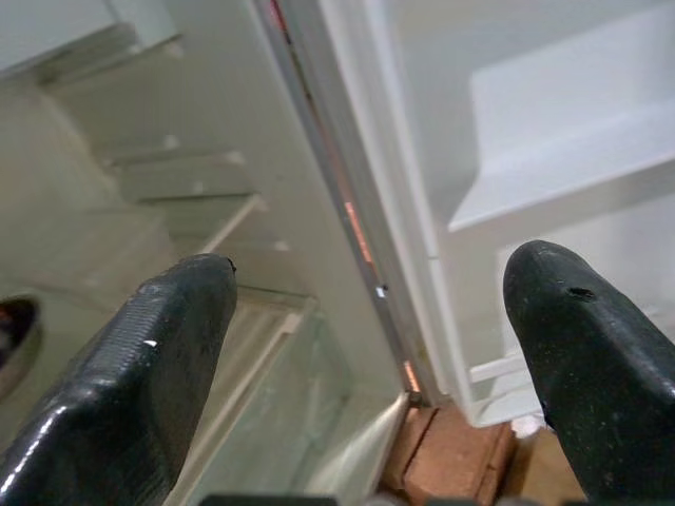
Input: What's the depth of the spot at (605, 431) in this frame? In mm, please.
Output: 66 mm.
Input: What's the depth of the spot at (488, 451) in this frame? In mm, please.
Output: 693 mm.
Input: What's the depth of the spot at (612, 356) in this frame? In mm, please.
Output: 62 mm.
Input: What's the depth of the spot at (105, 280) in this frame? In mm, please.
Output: 394 mm.
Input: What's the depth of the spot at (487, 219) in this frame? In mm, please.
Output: 399 mm.
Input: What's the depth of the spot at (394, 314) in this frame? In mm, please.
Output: 572 mm.
